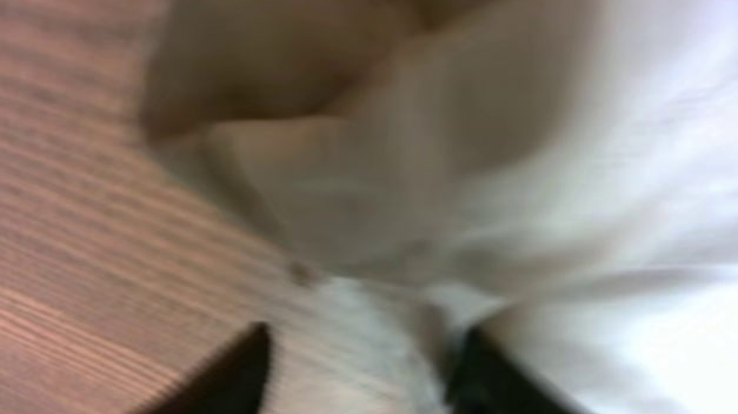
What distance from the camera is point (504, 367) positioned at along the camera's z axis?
70mm

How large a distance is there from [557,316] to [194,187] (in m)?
0.095

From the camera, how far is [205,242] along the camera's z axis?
0.110 metres

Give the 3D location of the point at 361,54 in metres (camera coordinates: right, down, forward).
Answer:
(-0.001, -0.029, 0.073)

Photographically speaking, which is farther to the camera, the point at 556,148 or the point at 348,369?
the point at 348,369

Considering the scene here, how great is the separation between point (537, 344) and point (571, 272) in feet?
0.081

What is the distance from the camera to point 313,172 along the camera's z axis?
0.269 ft

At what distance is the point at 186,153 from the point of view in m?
0.093

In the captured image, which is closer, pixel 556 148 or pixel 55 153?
pixel 556 148

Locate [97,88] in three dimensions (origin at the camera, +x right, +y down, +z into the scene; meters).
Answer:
(-0.067, -0.029, 0.094)

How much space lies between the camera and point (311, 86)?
79mm

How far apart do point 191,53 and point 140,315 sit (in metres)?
0.101

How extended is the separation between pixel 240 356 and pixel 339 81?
0.057 m

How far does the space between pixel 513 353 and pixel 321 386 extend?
65 millimetres

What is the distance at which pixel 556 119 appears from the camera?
0.229ft

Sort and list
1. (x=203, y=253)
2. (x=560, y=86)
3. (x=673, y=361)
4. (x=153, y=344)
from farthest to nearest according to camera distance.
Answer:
1. (x=153, y=344)
2. (x=203, y=253)
3. (x=673, y=361)
4. (x=560, y=86)

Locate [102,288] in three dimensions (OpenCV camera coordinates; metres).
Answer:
(-0.094, 0.029, 0.134)

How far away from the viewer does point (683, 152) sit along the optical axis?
0.067 meters

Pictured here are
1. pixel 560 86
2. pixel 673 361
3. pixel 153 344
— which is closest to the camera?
pixel 560 86

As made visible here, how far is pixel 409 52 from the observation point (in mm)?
70

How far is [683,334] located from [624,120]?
5.4cm

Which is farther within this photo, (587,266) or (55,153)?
(55,153)

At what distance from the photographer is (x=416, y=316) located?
0.331 ft
